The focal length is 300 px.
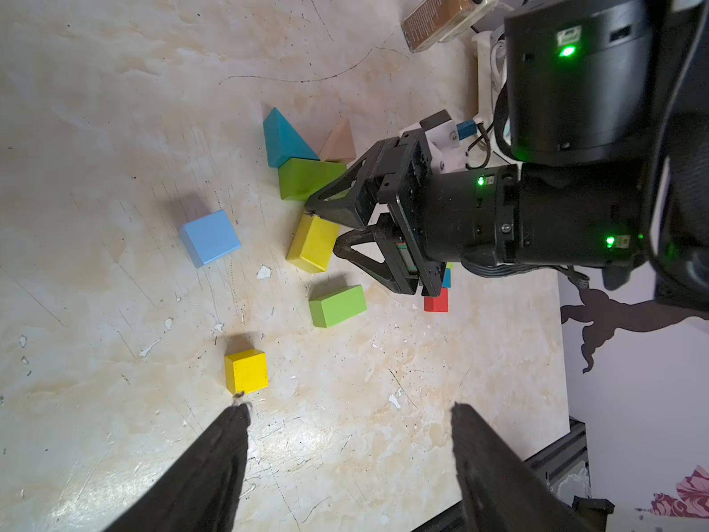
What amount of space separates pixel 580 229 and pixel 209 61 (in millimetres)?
295

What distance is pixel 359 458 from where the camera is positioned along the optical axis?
1.022 feet

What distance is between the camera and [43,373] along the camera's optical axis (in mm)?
174

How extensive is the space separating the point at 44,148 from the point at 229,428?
217 millimetres

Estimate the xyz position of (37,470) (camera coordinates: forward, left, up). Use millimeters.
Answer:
(170, 186, -111)

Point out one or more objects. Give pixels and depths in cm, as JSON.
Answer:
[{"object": "yellow rectangular wooden block", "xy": [312, 242], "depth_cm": 26.4}]

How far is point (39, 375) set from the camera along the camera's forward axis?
173mm

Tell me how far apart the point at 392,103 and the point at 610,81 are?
0.306 metres

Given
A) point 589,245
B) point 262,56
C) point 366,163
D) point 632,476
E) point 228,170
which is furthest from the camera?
point 632,476

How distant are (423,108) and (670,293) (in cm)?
37.4

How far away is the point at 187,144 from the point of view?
0.758ft

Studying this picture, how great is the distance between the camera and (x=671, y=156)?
11.8 cm

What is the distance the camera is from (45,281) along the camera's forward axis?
17.6cm

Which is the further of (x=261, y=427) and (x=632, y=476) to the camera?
(x=632, y=476)

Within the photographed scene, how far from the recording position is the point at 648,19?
0.106m

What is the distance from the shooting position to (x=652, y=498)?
603 millimetres

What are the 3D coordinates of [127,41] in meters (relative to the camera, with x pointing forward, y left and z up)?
(0.209, 0.170, 0.157)

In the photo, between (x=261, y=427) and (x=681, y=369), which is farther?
(x=681, y=369)
